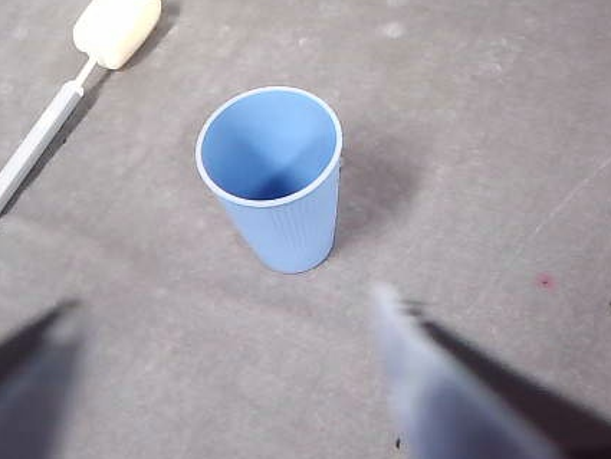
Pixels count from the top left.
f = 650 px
| the cup brush seen at (55, 127) offset left or right | 6 inches left |
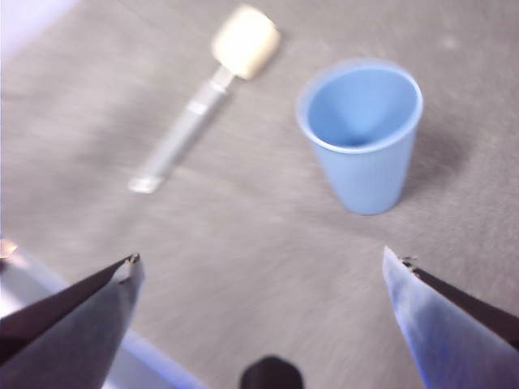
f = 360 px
| the cup brush offset left or right | 3 inches left |
